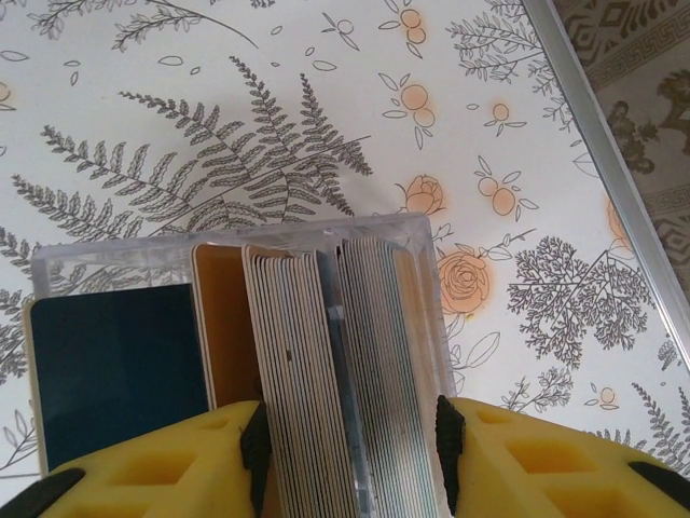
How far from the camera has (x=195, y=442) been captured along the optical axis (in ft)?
0.23

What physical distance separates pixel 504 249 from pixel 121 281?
0.16 m

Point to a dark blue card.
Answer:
(119,367)

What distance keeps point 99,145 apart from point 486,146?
6.24 inches

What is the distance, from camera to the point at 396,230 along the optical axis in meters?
0.18

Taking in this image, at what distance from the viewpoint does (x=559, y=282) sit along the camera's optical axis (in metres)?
0.19

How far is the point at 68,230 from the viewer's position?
0.477 ft

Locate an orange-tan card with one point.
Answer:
(221, 324)

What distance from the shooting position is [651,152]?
0.25m

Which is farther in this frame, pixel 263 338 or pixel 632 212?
pixel 632 212

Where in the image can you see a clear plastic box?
(414, 230)

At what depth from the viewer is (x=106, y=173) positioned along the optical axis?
0.493ft

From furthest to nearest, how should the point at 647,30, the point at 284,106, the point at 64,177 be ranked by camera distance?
the point at 647,30
the point at 284,106
the point at 64,177

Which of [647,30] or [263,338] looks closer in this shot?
[263,338]

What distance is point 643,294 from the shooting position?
0.673ft

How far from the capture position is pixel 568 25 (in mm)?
264

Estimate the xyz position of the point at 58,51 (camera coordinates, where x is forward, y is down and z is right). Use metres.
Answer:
(0.150, -0.075, -0.105)

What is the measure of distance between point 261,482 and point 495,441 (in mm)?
49

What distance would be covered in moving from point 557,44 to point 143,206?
20.7cm

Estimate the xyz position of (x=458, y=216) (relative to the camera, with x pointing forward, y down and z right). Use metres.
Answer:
(0.184, -0.018, 0.048)
